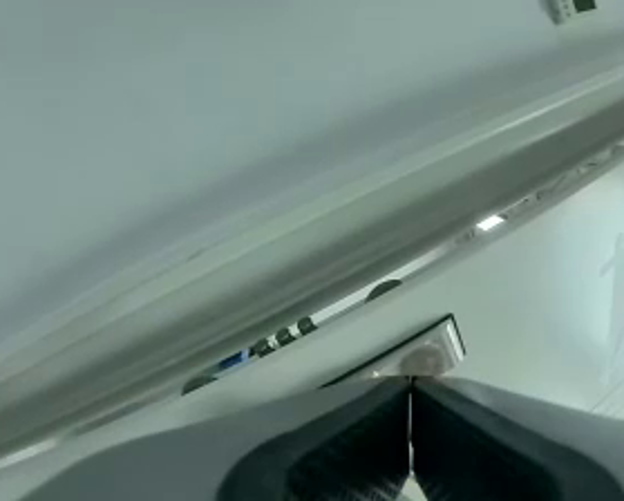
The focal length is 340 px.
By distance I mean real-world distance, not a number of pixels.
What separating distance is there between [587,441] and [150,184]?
337 millimetres

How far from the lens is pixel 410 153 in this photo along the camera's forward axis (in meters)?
0.300

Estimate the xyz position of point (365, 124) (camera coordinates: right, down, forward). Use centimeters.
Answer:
(4.6, -11.7, 29.5)

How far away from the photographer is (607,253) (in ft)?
1.087

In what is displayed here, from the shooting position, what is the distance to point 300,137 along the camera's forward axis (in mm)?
297

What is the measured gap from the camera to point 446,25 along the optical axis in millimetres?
266

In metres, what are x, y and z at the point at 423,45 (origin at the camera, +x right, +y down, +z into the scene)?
(0.099, -0.198, 0.273)

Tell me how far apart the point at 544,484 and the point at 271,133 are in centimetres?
29.9

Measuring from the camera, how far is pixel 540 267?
1.055 ft

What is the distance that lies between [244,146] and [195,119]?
0.162 ft

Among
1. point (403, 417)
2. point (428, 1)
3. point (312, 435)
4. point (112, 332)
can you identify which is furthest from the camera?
point (112, 332)

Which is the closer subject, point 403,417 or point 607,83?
point 403,417

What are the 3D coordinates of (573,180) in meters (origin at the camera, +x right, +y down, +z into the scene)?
(0.291, -0.075, 0.296)

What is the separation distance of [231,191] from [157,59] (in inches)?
5.26

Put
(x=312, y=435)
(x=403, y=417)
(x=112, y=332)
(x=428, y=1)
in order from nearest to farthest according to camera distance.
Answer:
1. (x=312, y=435)
2. (x=403, y=417)
3. (x=428, y=1)
4. (x=112, y=332)

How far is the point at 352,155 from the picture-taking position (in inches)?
11.89

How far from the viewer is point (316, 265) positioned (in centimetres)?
32.7

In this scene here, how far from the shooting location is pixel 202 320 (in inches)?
13.31

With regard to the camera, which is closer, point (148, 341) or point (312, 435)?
point (312, 435)

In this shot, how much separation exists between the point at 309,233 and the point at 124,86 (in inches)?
8.40

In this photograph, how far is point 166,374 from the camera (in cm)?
35.0

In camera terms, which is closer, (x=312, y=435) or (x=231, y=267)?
(x=312, y=435)

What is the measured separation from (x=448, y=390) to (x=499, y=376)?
0.361 metres
